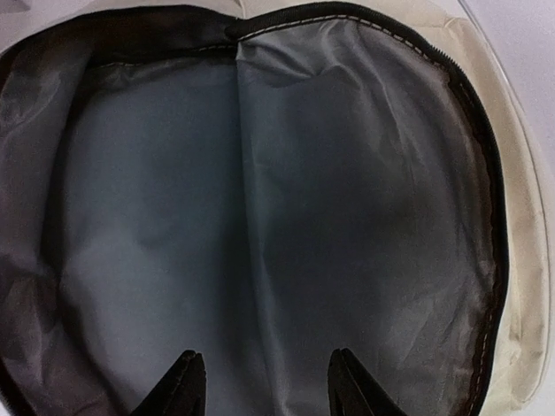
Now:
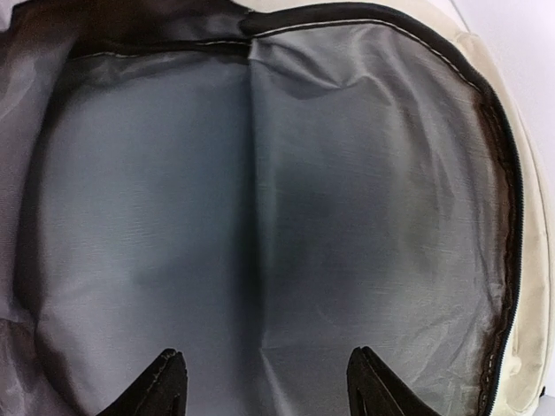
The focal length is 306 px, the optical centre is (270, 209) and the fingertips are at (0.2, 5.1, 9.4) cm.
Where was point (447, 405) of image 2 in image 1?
[439, 390]
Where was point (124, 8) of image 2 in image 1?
[129, 26]
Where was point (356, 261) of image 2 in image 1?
[338, 234]
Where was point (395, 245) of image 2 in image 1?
[373, 218]
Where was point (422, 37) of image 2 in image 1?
[384, 26]
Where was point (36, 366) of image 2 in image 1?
[56, 316]
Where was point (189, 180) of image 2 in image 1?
[187, 161]
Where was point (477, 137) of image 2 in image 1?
[450, 114]
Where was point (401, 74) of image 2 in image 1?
[365, 60]
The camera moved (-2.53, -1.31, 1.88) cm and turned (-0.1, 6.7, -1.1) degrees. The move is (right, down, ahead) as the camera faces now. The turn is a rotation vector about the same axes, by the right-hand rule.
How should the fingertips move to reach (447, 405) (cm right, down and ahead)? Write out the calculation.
Same point in image 1: (439, 390)
Lens distortion: too large to triangulate
Depth by eye ≈ 14.1 cm
Right of the camera ≈ 11.1 cm
Down from the camera ≈ 12.3 cm
Offset = (right, down, depth) - fingertips = (11.1, 12.3, 14.1) - (0.2, 5.1, 9.4) = (10.9, 7.2, 4.7) cm
If I closed now, would that point be between the fingertips? no
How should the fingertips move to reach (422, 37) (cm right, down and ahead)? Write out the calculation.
Same point in image 1: (384, 26)
Lens distortion: too large to triangulate
Depth by eye ≈ 11.6 cm
Right of the camera ≈ 7.2 cm
Down from the camera ≈ -8.1 cm
Offset = (right, down, depth) - fingertips = (7.2, -8.1, 11.6) - (0.2, 5.1, 9.4) = (7.0, -13.2, 2.2) cm
If I closed now, would that point be between the fingertips? no
